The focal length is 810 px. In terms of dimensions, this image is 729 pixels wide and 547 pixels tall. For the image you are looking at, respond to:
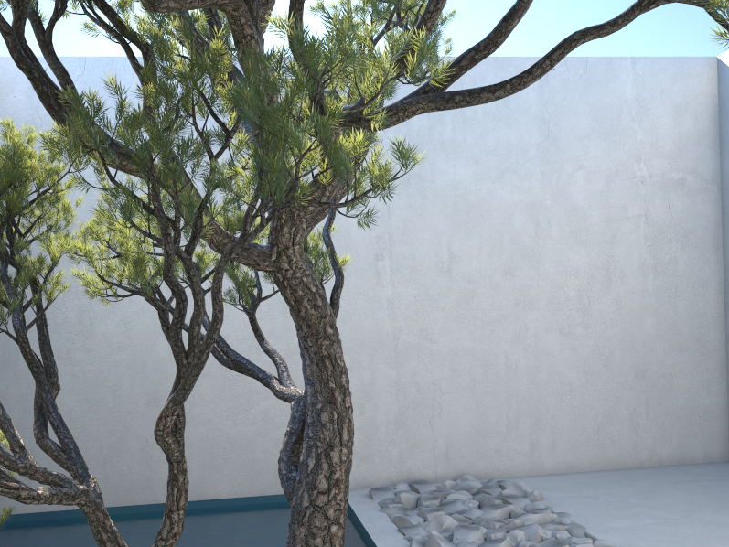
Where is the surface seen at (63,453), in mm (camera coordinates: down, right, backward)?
(500, -839, -2201)

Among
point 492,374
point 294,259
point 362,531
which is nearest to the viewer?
point 294,259

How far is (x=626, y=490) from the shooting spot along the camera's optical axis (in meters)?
4.82

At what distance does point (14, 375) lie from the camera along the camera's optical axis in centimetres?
478

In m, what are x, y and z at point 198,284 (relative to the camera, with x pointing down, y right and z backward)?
(0.02, -0.35, -1.70)

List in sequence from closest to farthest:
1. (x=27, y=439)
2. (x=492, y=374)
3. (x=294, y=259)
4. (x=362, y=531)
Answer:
(x=294, y=259)
(x=362, y=531)
(x=27, y=439)
(x=492, y=374)

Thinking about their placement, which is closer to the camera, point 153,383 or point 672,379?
point 153,383

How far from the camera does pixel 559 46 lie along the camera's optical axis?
4.96 feet

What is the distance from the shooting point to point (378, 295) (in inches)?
204

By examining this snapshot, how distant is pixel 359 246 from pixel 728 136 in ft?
8.50

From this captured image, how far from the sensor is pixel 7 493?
1.76 metres

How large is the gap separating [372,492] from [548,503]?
1.04 m

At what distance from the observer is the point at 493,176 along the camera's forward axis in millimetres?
5364

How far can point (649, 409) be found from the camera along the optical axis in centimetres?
548

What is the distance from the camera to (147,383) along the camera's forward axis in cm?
492

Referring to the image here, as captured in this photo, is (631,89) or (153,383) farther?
(631,89)

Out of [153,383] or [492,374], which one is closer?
[153,383]

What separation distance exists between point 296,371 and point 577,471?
78.7 inches

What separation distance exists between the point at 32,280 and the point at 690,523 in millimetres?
3368

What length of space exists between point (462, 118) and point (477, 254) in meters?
0.89

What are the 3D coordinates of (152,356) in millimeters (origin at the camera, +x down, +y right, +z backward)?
(510, -1310, -4928)

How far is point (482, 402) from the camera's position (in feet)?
17.3

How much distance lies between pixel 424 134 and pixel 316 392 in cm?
337
